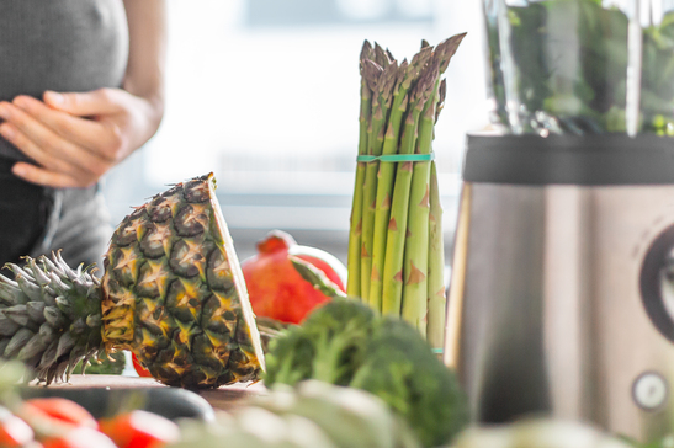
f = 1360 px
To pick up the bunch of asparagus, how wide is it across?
5.9 centimeters.

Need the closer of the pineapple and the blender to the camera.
The blender.

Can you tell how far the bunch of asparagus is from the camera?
94.4 centimeters.

